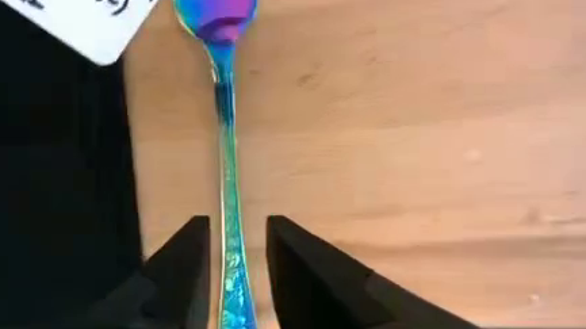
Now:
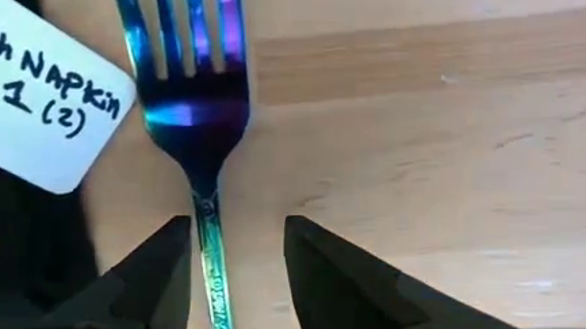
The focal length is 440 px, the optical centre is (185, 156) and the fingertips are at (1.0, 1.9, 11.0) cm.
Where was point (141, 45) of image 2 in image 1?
out of view
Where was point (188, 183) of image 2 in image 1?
[209, 60]
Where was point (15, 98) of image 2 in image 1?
out of view
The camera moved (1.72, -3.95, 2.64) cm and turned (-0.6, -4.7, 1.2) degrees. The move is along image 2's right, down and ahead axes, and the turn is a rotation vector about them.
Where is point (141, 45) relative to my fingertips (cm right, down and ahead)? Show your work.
Same point in image 1: out of view, so can't triangulate
Depth ≈ 9.6 cm
Right of the camera = (x - centre x) * depth / focal length = (141 - 185) * 9.6 / 440 = -1.0 cm
Down from the camera = (y - centre y) * depth / focal length = (45 - 156) * 9.6 / 440 = -2.4 cm
From the fingertips = (right, down, depth) - fingertips = (-1.0, -2.4, 9.6) - (1.0, 1.9, 11.0) = (-2.0, -4.3, -1.4) cm
Between the fingers? no
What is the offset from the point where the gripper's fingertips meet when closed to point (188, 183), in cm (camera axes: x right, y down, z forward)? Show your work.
Same point in image 1: (209, 60)
Lens distortion: small
Corrected for the turn = (209, 60) rotated by (0.6, 4.7, -1.2) degrees = (243, 54)
Parallax in y = 54 - 183 = -129 px
Pixels from centre = 54 - 156 = -102 px
Depth = (focal length * move down - pixels from centre * move ahead) / parallax = (440 * (-3.95) - (-102) * 2.64) / (-129) = (-1738 - (-269.28)) / (-129) = -1468.72 / (-129) = 11.4 cm
Right of the camera = (x - centre x) * depth / focal length = (188 - 185) * 11.4 / 440 = 0.1 cm
Down from the camera = (y - centre y) * depth / focal length = (183 - 156) * 11.4 / 440 = 0.7 cm
From the fingertips = (right, down, depth) - fingertips = (0.1, 0.7, 11.4) - (1.0, 1.9, 11.0) = (-0.9, -1.2, 0.4) cm
Between the fingers? maybe
